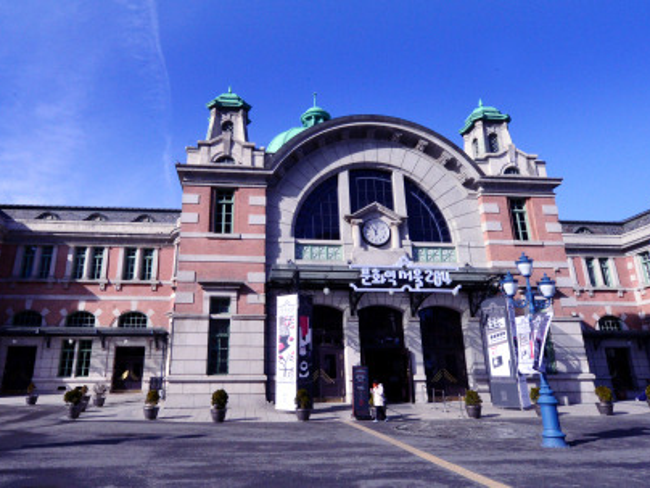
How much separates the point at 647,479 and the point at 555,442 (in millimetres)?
3226

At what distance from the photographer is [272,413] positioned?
16.7 meters

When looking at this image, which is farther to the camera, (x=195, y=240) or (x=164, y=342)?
(x=164, y=342)

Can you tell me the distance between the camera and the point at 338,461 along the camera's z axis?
8796 mm

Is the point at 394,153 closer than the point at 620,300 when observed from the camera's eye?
Yes

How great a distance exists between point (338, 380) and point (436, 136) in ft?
43.6

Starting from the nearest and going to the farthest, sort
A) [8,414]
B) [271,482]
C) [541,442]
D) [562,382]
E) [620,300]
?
[271,482] < [541,442] < [8,414] < [562,382] < [620,300]

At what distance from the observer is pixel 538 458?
9.40m

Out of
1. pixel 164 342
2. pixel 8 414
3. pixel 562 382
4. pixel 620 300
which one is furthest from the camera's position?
pixel 620 300

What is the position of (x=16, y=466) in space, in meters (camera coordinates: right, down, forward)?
(-5.79, 4.17, 7.74)

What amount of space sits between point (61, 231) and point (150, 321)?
8.18m

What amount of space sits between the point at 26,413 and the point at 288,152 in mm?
16070

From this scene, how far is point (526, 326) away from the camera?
12.9m

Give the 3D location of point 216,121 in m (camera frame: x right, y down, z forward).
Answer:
(-6.54, -7.31, 25.51)

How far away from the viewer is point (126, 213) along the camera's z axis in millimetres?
29166

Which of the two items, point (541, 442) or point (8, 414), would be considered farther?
point (8, 414)

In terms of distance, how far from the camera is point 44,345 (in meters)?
24.5

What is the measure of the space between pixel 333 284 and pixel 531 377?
9857 millimetres

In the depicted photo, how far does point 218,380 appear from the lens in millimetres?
17787

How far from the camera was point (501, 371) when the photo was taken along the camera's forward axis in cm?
1897

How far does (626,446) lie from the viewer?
35.6 feet

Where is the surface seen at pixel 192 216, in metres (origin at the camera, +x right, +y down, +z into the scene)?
(-6.18, -1.27, 19.68)

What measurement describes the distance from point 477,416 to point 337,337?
21.5ft
